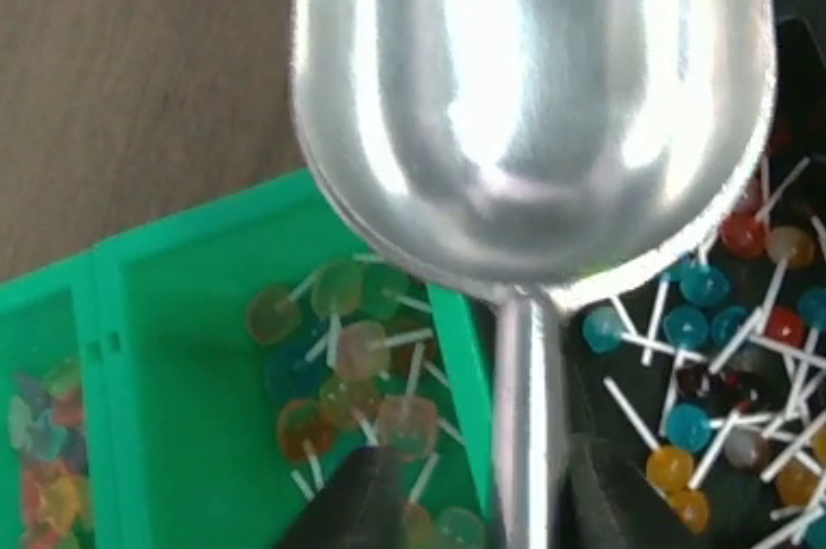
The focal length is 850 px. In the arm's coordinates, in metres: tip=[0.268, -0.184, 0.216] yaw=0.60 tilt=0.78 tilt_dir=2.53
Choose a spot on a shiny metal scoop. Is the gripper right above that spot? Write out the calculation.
Shiny metal scoop: pixel (537, 27)
Where the gripper would land: (485, 493)
Error right in the image ≈ 0.004 m
Error up in the image ≈ 0.063 m
Image right, in the arm's axes = (cos(yaw), sin(yaw)) = (cos(0.60), sin(0.60)) = (0.825, 0.565)
Image up, in the arm's axes = (-sin(yaw), cos(yaw)) = (-0.565, 0.825)
Move = error right × image right + error up × image up = 0.004 × (0.825, 0.565) + 0.063 × (-0.565, 0.825) = (-0.032, 0.054) m
Goal = tip + move = (0.268, -0.184) + (-0.032, 0.054) = (0.236, -0.130) m
Distance to move = √((-0.032)² + 0.054²) = 0.063 m
Lined up (within 0.02 m)? 0.063 ≥ 0.02, so no
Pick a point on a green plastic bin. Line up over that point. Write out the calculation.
Green plastic bin: pixel (195, 496)
Where the gripper would land: (485, 493)
Error right in the image ≈ -0.150 m
Error up in the image ≈ -0.014 m
Image right, in the arm's axes = (cos(yaw), sin(yaw)) = (cos(0.60), sin(0.60)) = (0.825, 0.565)
Image up, in the arm's axes = (-sin(yaw), cos(yaw)) = (-0.565, 0.825)
Move = error right × image right + error up × image up = -0.150 × (0.825, 0.565) + (-0.014) × (-0.565, 0.825) = (-0.116, -0.096) m
Goal = tip + move = (0.268, -0.184) + (-0.116, -0.096) = (0.152, -0.280) m
Distance to move = √((-0.116)² + (-0.096)²) = 0.151 m
Lined up already (within 0.02 m)? 0.151 ≥ 0.02, so no
